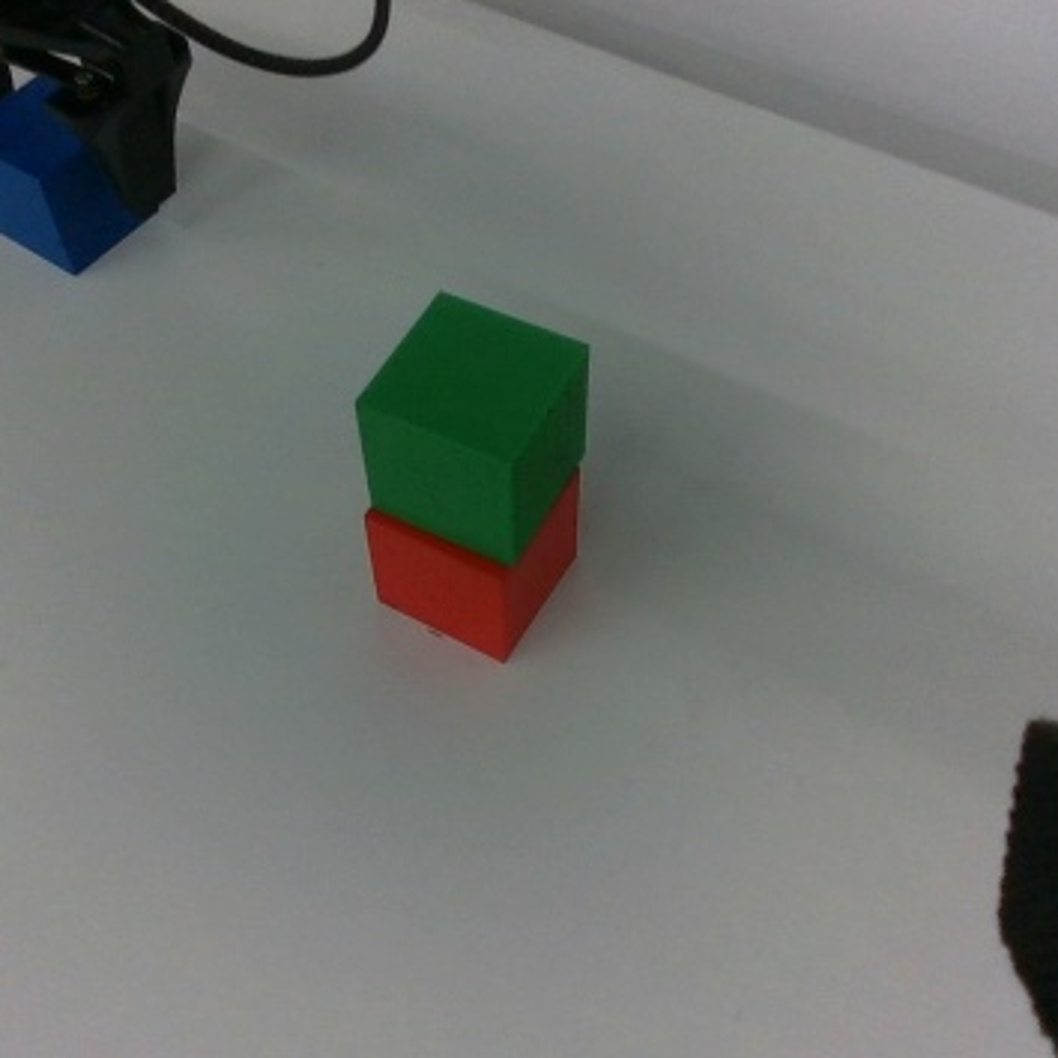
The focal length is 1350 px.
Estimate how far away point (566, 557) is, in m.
0.453
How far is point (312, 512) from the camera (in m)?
0.481
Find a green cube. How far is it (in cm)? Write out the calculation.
Location: (470, 404)
Edge pixels: (427, 529), (514, 322)
Apparent span = √((514 − 427)² + (529 − 322)²) = 225 px
True span ≈ 6.7 cm
Depth = focal length × true span ÷ apparent span = 1350 × 6.7 ÷ 225 = 40.2 cm
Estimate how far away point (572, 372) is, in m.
0.378
